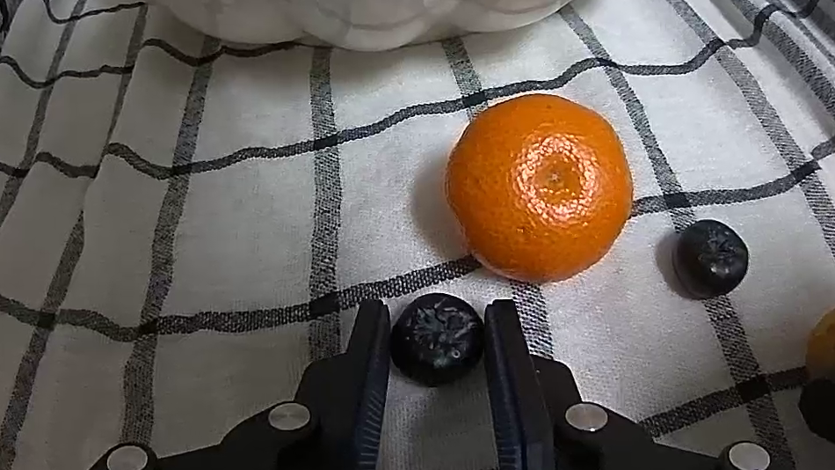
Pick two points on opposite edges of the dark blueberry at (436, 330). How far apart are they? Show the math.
Physical span ≈ 2.2 cm
Endpoints: (436, 292), (436, 386)
Span in the image = 386 - 292 = 94 px
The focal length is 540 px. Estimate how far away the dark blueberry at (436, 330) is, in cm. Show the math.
Distance from the camera = focal length * physical span / span in the image = 540 * 2.2 / 94 = 12.6 cm
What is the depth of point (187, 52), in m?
0.205
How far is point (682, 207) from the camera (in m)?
0.150
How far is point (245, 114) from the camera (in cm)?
18.2
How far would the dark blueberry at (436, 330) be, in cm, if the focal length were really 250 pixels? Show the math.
Distance from the camera = focal length * physical span / span in the image = 250 * 2.2 / 94 = 5.9 cm
